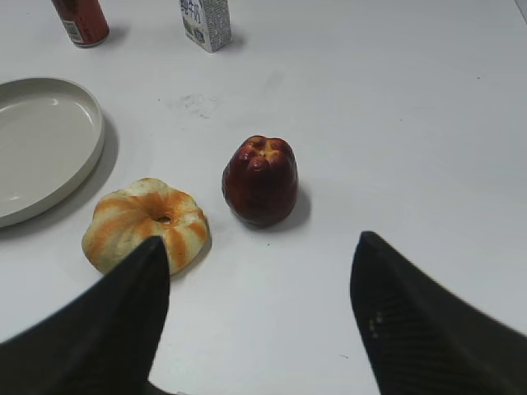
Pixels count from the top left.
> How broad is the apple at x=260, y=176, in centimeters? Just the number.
7
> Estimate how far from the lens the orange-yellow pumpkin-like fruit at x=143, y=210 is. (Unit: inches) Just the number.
15
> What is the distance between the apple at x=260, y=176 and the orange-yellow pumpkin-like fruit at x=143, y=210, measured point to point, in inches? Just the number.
5
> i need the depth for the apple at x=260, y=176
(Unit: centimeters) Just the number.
33
